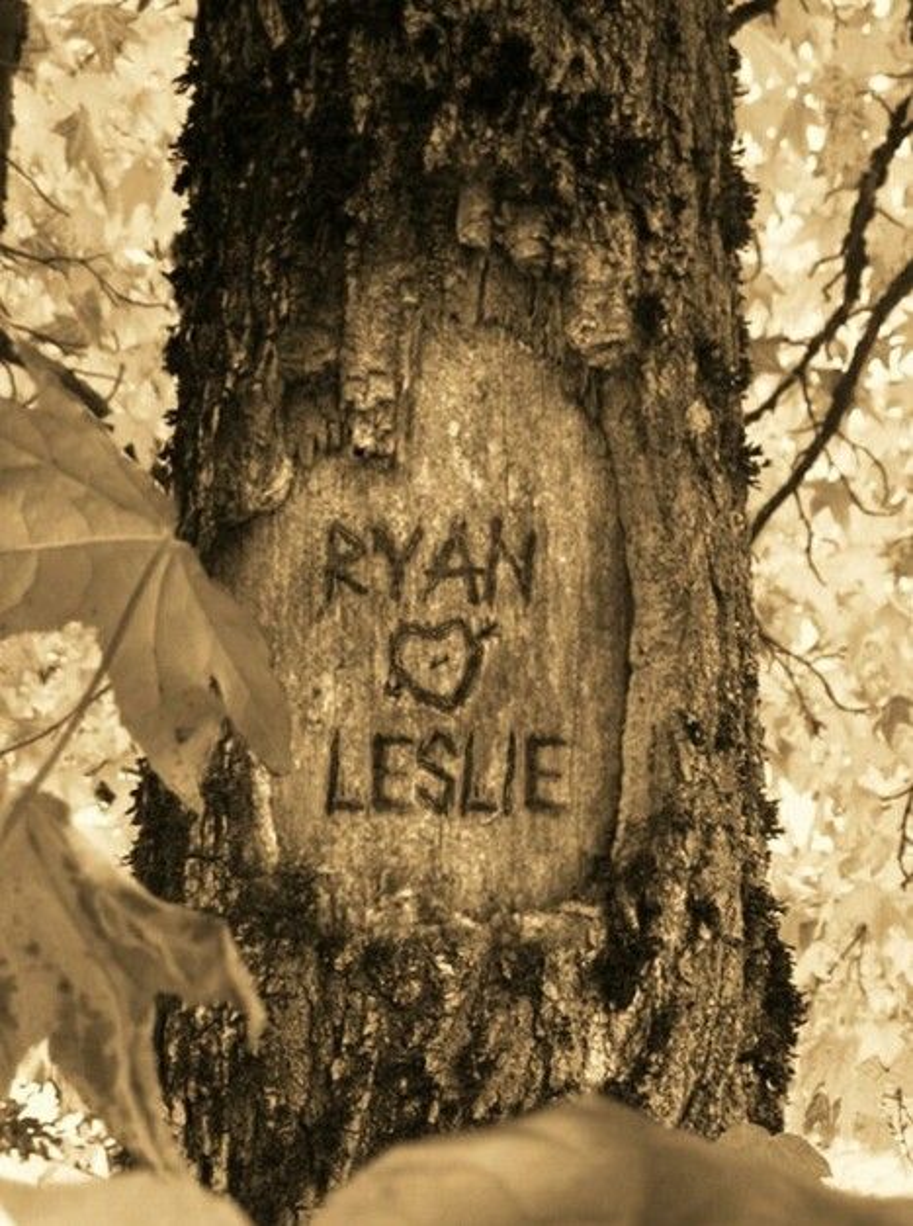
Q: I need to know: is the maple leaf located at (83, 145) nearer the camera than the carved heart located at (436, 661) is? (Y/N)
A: N
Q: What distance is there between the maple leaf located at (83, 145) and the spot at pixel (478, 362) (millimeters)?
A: 1656
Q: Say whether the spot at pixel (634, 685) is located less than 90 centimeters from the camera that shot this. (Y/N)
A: N
